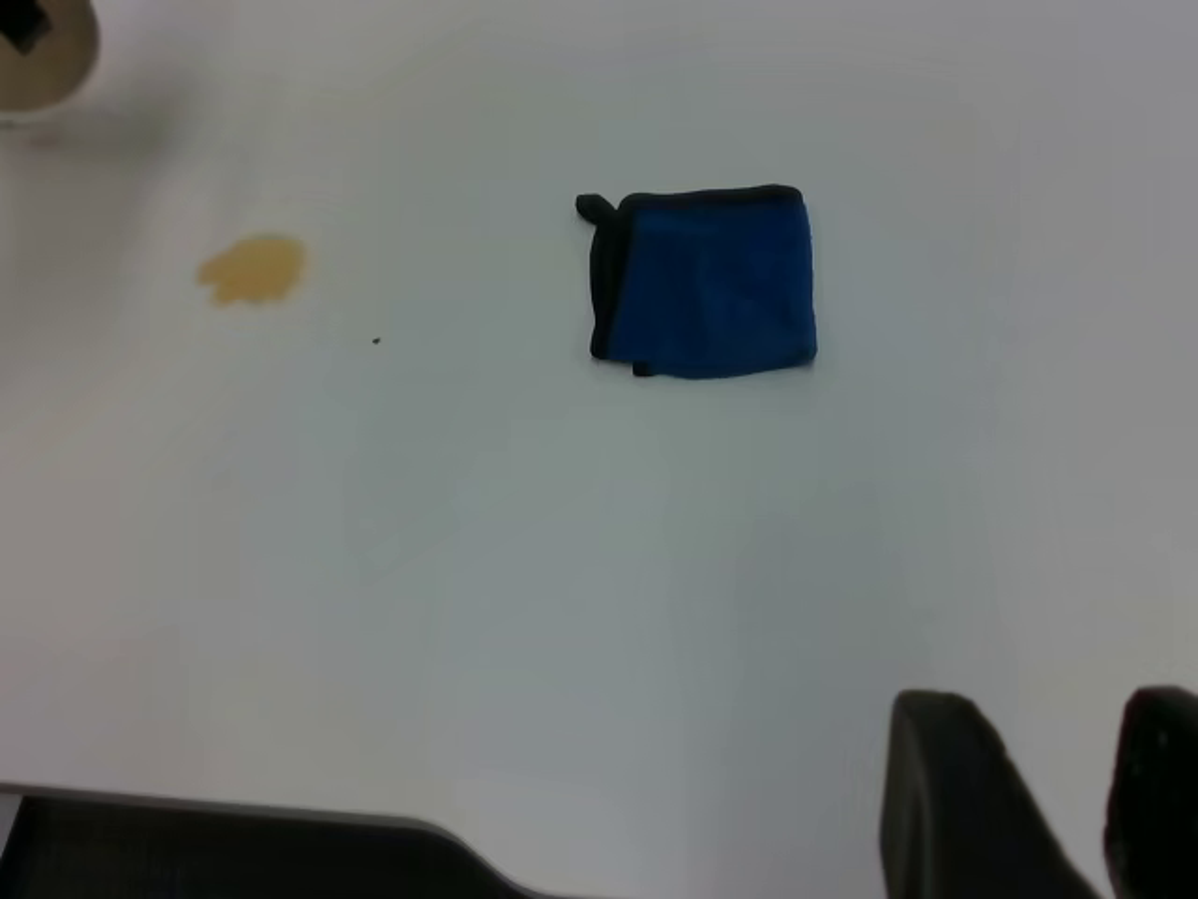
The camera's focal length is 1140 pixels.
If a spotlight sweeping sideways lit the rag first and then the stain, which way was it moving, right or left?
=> Left
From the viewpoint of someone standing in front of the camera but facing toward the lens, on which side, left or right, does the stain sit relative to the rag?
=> Right
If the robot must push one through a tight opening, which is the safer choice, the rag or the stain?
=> The stain
